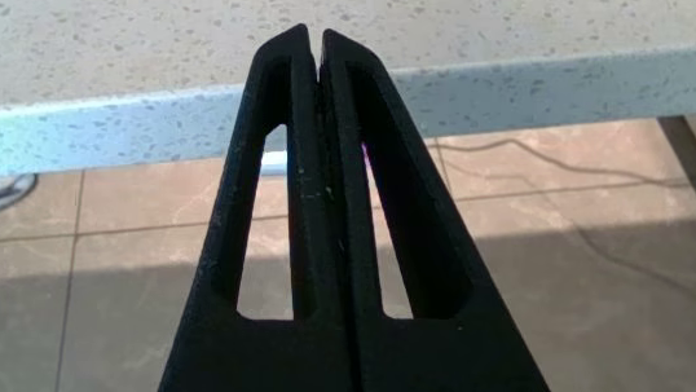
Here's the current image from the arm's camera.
the spot at pixel (568, 206) z distance from camera:
1.4 meters
depth at the spot at pixel (569, 272):
1.3 meters
farther from viewpoint the spot at pixel (102, 74) vs the spot at pixel (675, 349):
The spot at pixel (675, 349)
depth reading for the spot at pixel (162, 128):
0.3 meters
